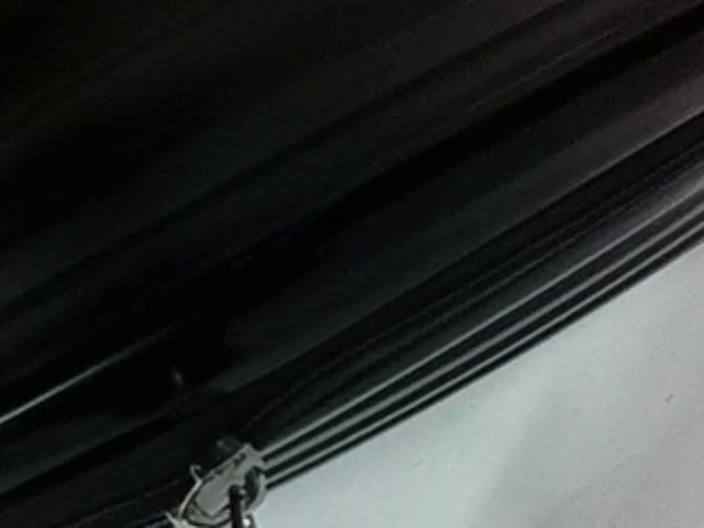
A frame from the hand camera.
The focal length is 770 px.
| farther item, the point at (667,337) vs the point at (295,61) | the point at (667,337) |
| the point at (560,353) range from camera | 213 millimeters |
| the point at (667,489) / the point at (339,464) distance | 92 millimeters |
